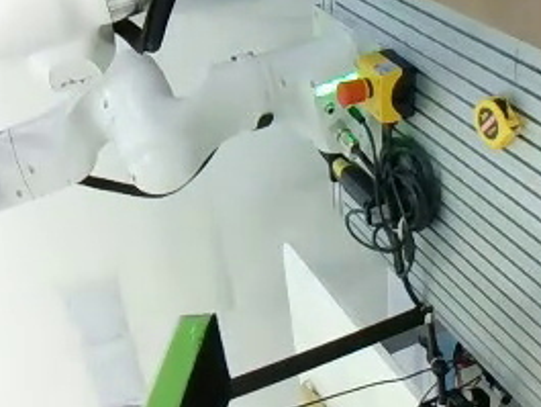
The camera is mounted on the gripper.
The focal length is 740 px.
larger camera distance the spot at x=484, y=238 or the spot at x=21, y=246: the spot at x=21, y=246
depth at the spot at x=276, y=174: 1.89 m
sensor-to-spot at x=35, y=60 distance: 0.62 m
